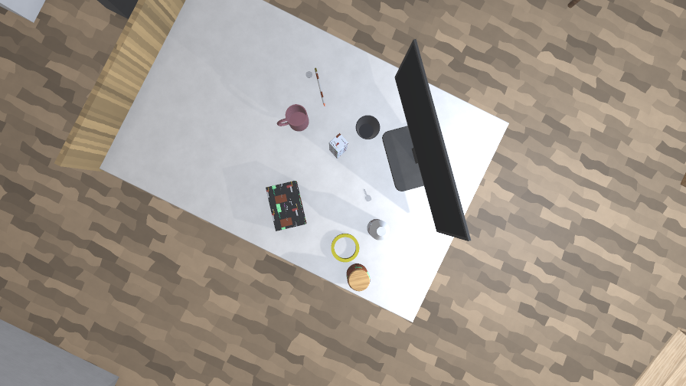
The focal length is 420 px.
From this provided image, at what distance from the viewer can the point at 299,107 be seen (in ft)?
4.66

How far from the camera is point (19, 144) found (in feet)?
7.14

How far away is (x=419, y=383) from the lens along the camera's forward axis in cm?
220.2

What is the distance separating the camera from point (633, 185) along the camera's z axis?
224.9cm

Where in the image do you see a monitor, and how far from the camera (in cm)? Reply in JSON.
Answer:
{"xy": [424, 149], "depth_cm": 127.2}

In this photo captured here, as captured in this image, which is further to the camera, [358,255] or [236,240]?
[236,240]

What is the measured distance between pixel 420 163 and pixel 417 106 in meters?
0.22

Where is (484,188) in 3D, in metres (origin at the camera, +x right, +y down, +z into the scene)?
(0.743, -0.026, 2.230)

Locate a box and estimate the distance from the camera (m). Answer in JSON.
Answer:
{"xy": [338, 145], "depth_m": 1.299}

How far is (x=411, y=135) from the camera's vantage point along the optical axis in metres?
1.39

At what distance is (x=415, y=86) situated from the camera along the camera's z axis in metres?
1.19

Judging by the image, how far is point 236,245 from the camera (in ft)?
7.20

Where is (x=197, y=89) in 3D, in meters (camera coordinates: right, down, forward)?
(-0.510, -0.362, 1.491)

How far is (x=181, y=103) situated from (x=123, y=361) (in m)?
1.47

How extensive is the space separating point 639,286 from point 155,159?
7.965 feet

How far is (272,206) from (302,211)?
10.2 centimetres

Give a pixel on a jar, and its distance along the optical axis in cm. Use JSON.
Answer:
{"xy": [357, 277], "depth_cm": 136.3}

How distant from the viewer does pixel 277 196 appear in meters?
1.42

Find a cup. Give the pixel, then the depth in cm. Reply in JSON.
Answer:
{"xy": [367, 127], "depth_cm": 149.8}

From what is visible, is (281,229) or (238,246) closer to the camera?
(281,229)

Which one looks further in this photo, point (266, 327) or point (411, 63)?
point (266, 327)
